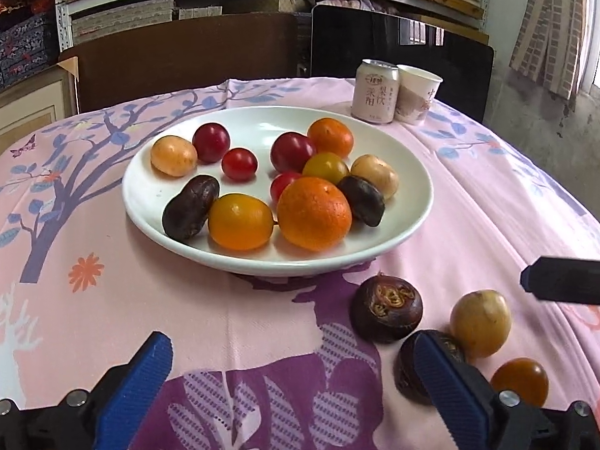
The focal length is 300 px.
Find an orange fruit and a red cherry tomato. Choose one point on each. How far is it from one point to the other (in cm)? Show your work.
Orange fruit: at (315, 215), depth ~ 17.2 cm
Red cherry tomato: at (238, 164), depth ~ 24.3 cm
Gap across the image ~ 7.8 cm
Depth gap = 24.3 - 17.2 = 7.1 cm
Total distance = sqrt(gap across the image**2 + depth gap**2) = sqrt(7.8**2 + 7.1**2) = 10.5 cm
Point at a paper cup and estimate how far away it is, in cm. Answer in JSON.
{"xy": [418, 88], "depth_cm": 36.5}
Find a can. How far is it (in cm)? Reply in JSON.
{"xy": [375, 97], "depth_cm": 37.4}
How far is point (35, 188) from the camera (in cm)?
25.8
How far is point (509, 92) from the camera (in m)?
1.098
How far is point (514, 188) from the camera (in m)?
0.287
